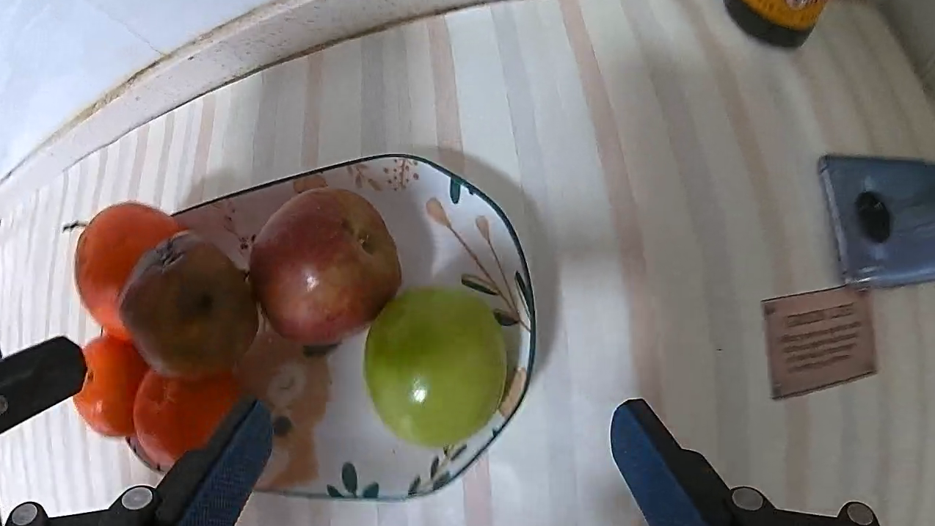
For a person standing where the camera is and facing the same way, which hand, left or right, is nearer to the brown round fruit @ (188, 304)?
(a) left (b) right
a

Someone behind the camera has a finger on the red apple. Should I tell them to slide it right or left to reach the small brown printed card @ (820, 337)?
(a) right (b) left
a

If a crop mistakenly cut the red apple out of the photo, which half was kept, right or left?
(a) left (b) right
b

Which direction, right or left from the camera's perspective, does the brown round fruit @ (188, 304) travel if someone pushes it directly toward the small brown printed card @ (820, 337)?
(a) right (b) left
a

